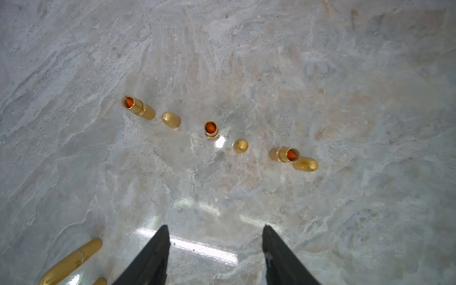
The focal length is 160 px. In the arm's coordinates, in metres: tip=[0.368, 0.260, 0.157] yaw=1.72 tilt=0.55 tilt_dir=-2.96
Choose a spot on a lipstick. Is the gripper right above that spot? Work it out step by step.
Lipstick: pixel (283, 154)
Going straight down, the gripper lands at: (221, 187)
Error right in the picture: about 0.076 m
Error up in the picture: about 0.046 m
Picture right, in the arm's axes = (cos(yaw), sin(yaw)) = (cos(1.72), sin(1.72)) = (-0.149, 0.989)
Picture up, in the arm's axes = (-sin(yaw), cos(yaw)) = (-0.989, -0.149)
Move = error right * picture right + error up * picture up = 0.076 * (-0.149, 0.989) + 0.046 * (-0.989, -0.149) = (-0.057, 0.068) m
New position = tip + move = (0.368, 0.260) + (-0.057, 0.068) = (0.311, 0.328) m
Distance to move = sqrt((-0.057)^2 + 0.068^2) = 0.089 m
Lined up (within 0.02 m)? 0.089 >= 0.02, so no
